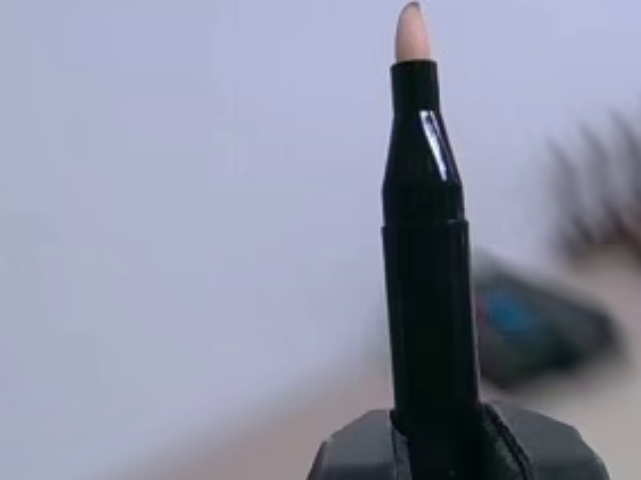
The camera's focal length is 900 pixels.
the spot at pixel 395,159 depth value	0.098 meters
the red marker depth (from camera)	No red marker visible
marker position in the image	426,266
